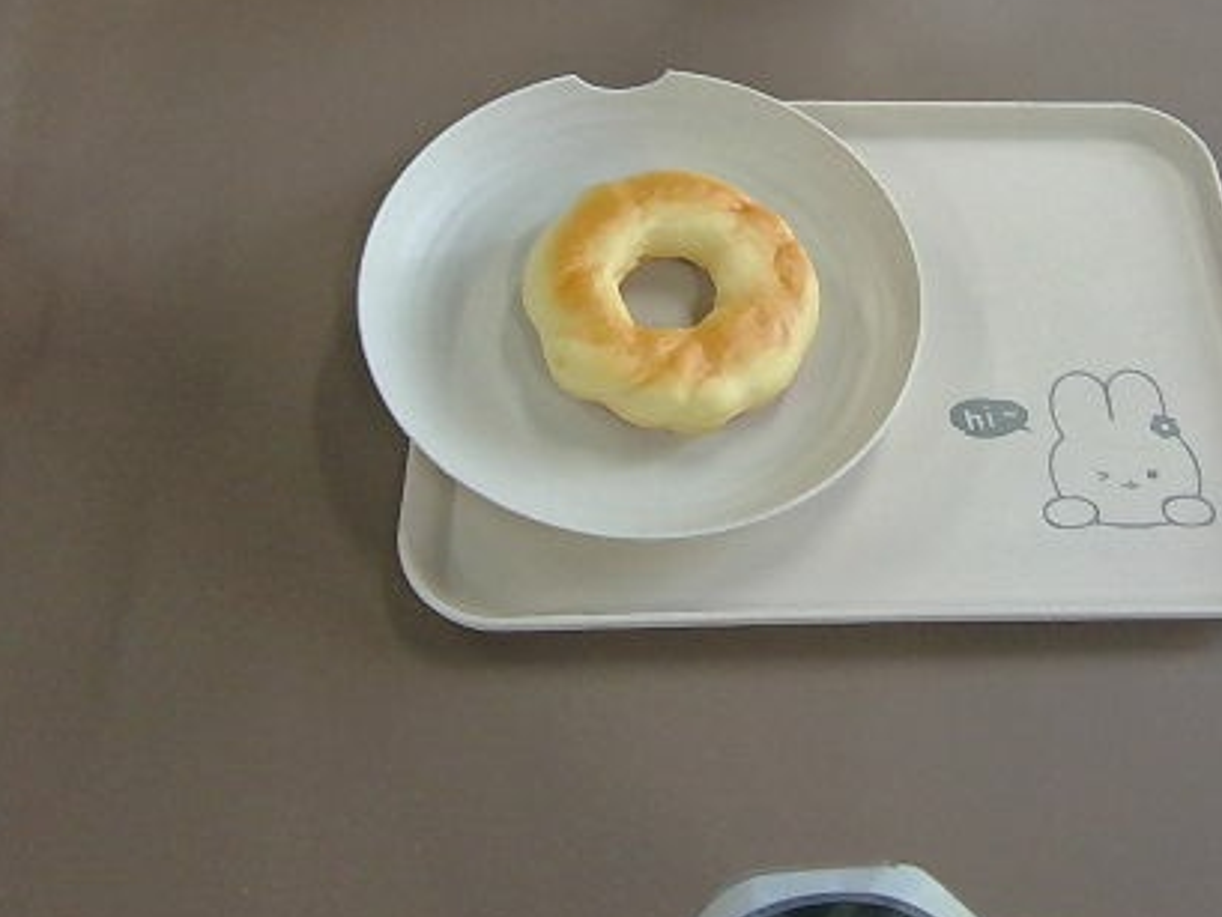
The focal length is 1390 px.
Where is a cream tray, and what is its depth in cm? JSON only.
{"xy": [1086, 455], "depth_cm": 49.3}
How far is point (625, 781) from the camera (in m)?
0.43
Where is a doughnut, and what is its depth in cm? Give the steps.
Position in the image: (679, 380)
Opposite edges: (543, 238), (802, 361)
Span in pixels = √((802 − 543)² + (361 − 238)²) = 287 px
Real span ≈ 10.1 cm
Depth = focal length × real span / span in pixels = 1390 × 10.1 / 287 = 48.9 cm
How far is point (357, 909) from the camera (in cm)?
40.3
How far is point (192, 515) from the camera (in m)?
0.47
